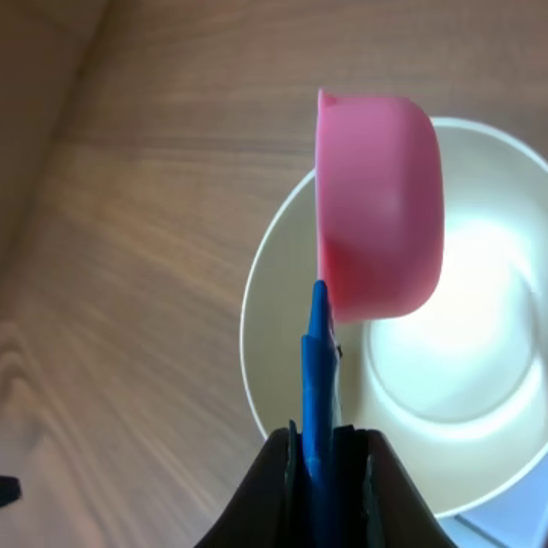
The longest visible dimension of the pink scoop is 2.4 inches.
A gripper closing on the pink scoop needs an opening of about 1.3 inches.
As far as I can tell, the scale at (510, 522) is 9.0 inches from the camera.
